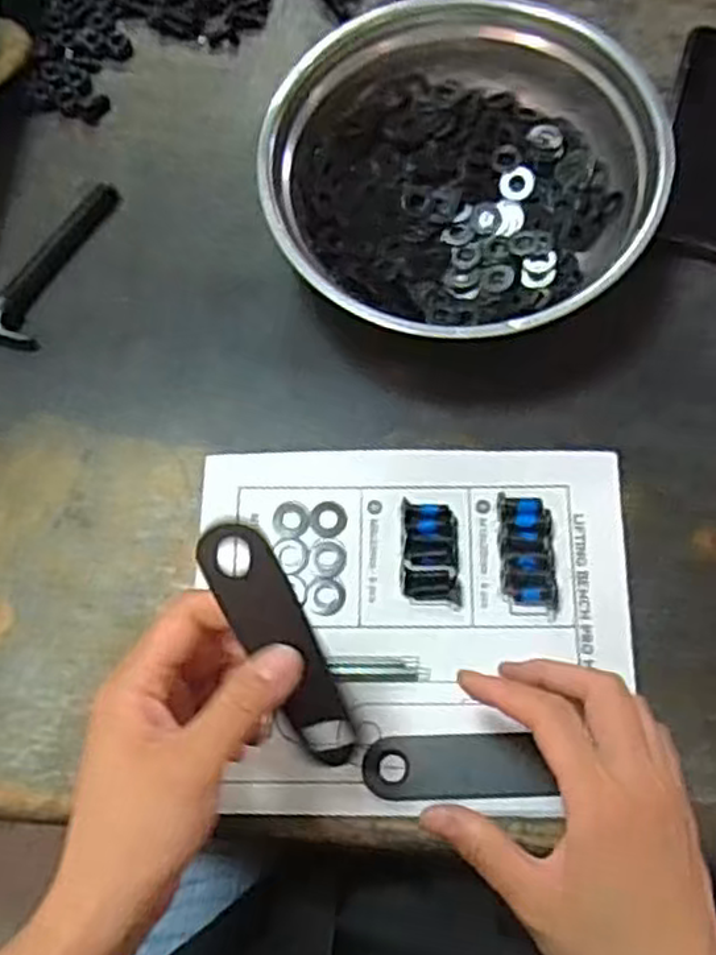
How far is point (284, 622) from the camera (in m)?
0.35
